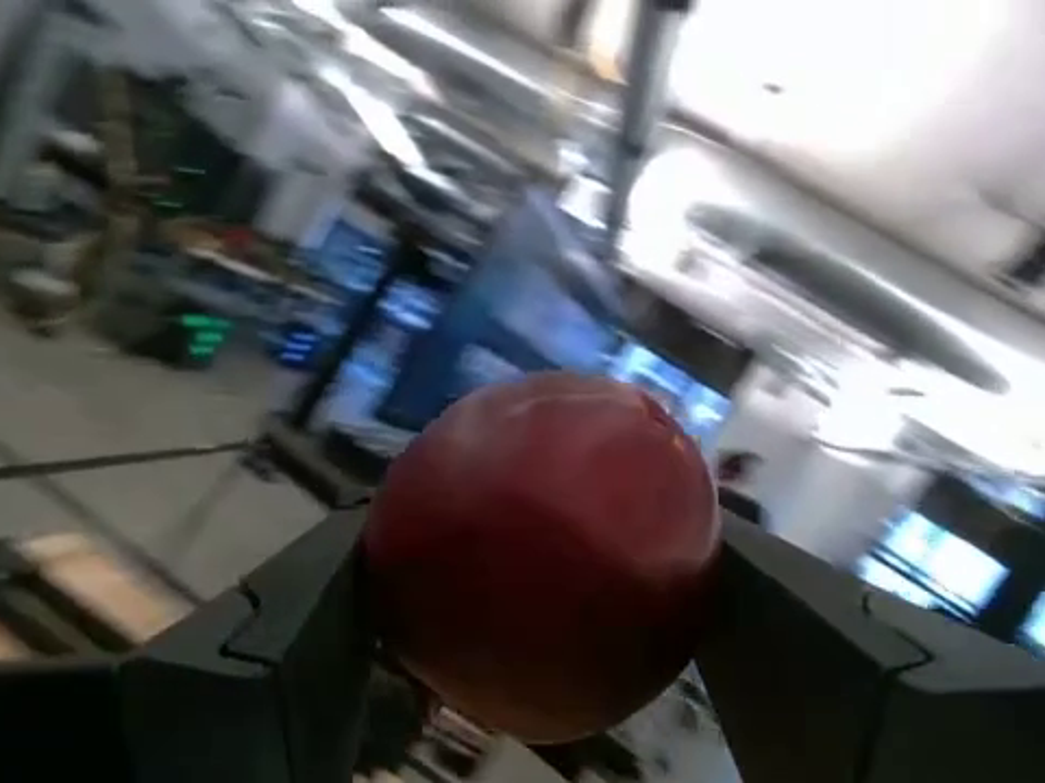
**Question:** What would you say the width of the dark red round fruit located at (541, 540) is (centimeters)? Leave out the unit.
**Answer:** 4.5

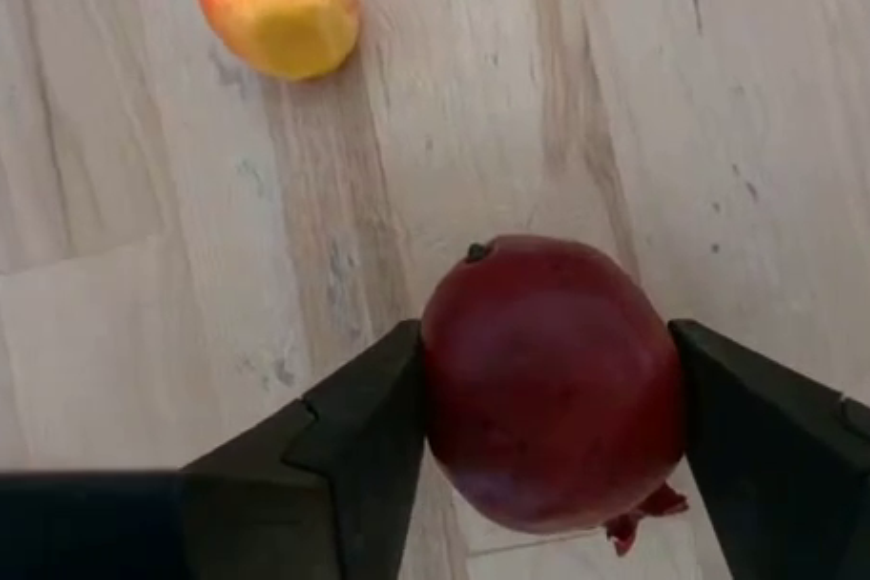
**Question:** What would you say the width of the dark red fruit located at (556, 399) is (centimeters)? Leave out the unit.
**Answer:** 3.8

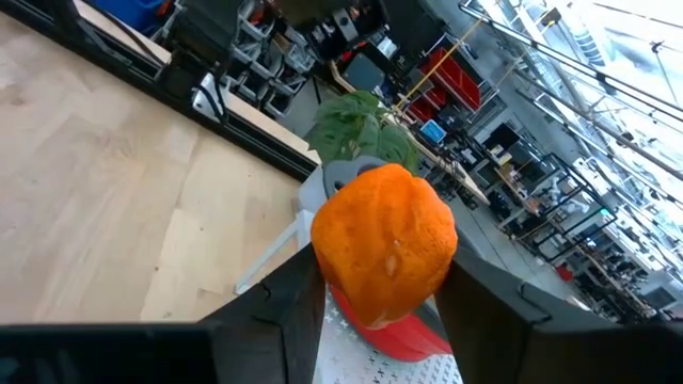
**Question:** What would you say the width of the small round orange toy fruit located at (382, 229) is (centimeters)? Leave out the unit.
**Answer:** 3.6

